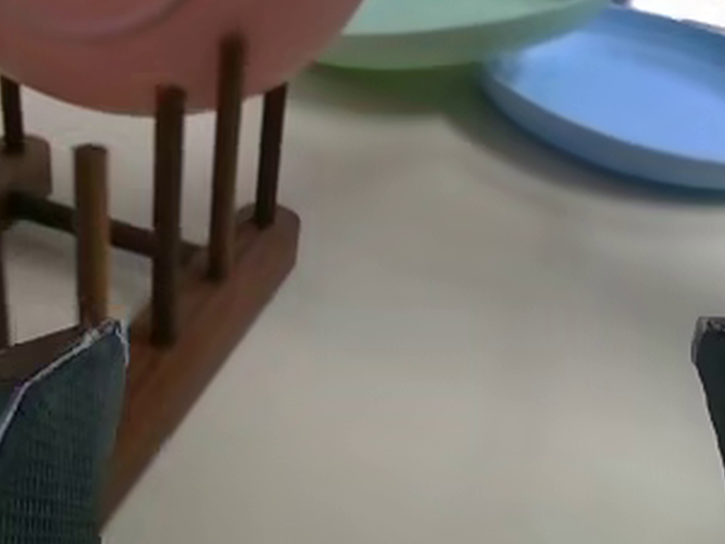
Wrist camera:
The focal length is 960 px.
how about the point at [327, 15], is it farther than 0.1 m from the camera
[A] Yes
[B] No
[A]
